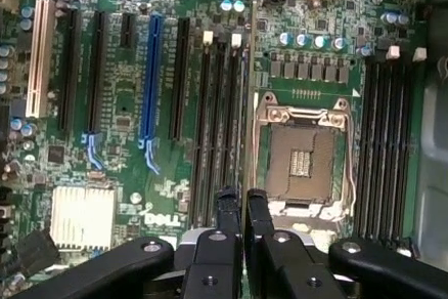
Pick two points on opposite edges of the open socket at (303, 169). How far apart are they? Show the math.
Actual size ≈ 8.4 cm
Endpoints: (299, 221), (308, 108)
Size in pixels = √((308 − 299)² + (221 − 108)²) = 113 px
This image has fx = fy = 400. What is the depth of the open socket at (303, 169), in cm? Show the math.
Depth = focal length × actual size ÷ size in pixels = 400 × 8.4 ÷ 113 = 29.7 cm
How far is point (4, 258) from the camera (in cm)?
28.9
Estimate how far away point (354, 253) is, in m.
0.101
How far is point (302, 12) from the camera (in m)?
0.305
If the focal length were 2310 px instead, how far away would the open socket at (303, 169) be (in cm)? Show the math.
Depth = focal length × actual size ÷ size in pixels = 2310 × 8.4 ÷ 113 = 171.7 cm
